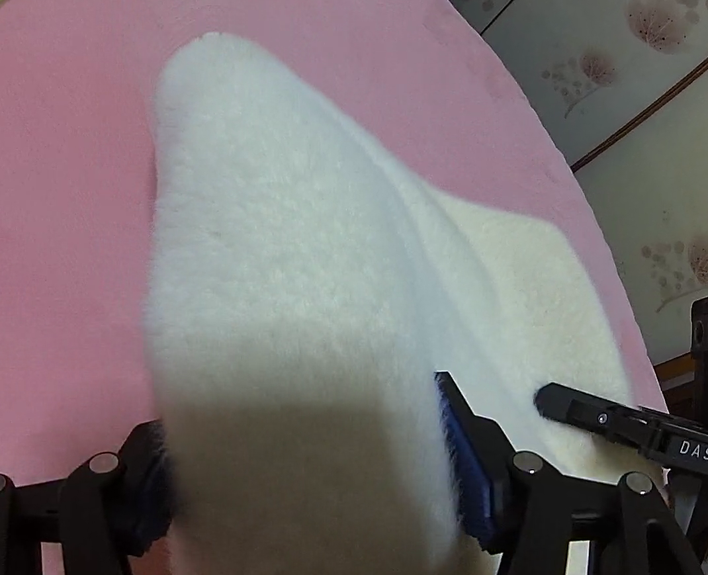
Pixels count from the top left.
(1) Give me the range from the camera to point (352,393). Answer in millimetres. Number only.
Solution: 89
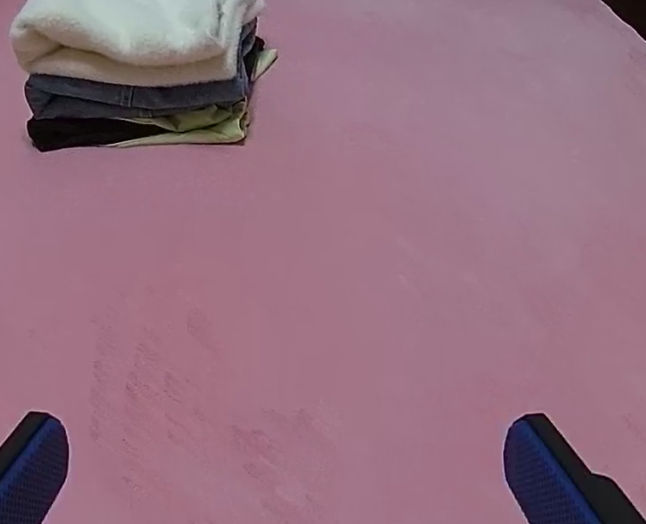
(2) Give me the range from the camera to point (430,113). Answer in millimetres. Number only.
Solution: 589
